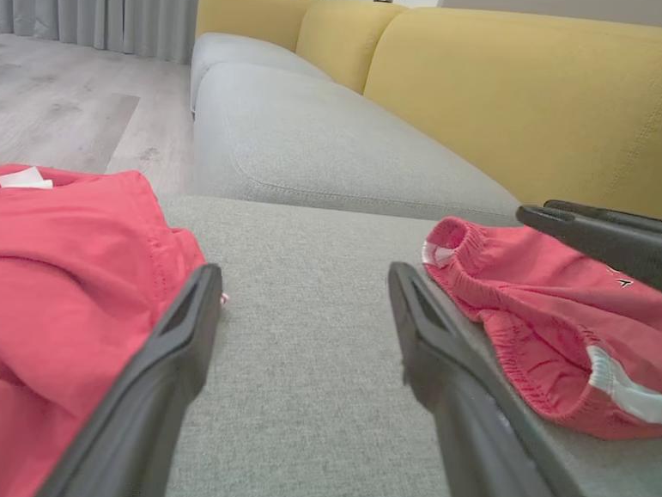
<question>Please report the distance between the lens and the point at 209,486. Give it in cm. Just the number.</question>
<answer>15.9</answer>
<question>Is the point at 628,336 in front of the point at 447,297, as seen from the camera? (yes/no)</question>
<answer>yes</answer>
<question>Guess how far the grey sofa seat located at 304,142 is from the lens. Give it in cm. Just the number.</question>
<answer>70.1</answer>
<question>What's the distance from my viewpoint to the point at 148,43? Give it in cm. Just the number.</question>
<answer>316.3</answer>
